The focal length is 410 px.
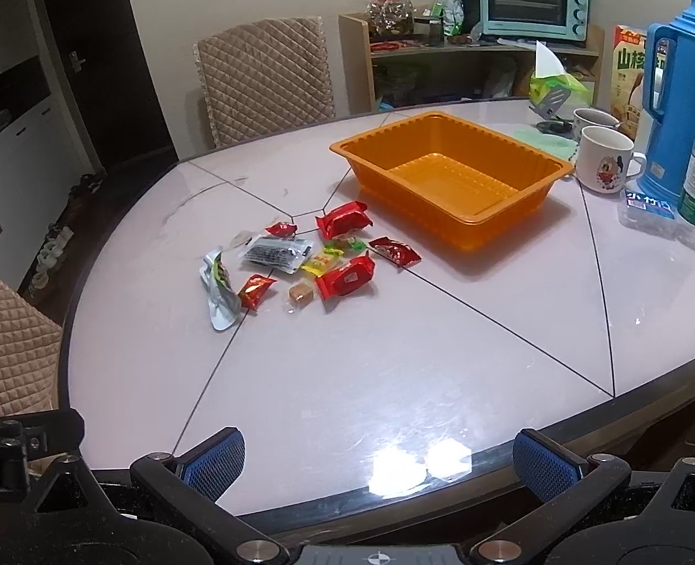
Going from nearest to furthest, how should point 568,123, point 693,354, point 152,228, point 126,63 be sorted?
point 693,354 → point 152,228 → point 568,123 → point 126,63

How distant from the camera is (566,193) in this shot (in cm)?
54.2

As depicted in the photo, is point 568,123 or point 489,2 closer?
point 568,123

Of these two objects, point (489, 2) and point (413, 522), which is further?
point (489, 2)

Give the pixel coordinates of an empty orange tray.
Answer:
(539, 167)

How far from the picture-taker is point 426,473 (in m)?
0.289

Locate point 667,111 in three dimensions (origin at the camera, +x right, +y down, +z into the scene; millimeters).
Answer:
(456, -273, 432)

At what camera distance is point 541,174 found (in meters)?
0.508

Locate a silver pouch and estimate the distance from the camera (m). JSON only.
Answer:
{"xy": [219, 288], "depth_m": 0.445}

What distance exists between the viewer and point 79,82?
7.913ft

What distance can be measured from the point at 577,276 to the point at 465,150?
28.7 cm

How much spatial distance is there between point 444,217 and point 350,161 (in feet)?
0.608

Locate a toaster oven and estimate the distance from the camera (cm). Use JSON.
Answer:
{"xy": [534, 0], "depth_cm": 112.1}

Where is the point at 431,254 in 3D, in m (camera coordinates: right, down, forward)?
(0.098, -0.034, 0.474)

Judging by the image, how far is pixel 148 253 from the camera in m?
0.574

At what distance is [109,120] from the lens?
2.656 m

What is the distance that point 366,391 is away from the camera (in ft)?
1.158

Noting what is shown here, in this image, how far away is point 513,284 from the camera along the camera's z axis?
42.2cm

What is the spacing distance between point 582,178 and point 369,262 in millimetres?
379

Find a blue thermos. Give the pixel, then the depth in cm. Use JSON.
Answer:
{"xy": [691, 95], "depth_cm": 38.1}

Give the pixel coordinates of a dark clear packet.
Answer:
[276,253]

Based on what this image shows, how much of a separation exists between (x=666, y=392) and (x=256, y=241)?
1.597 feet
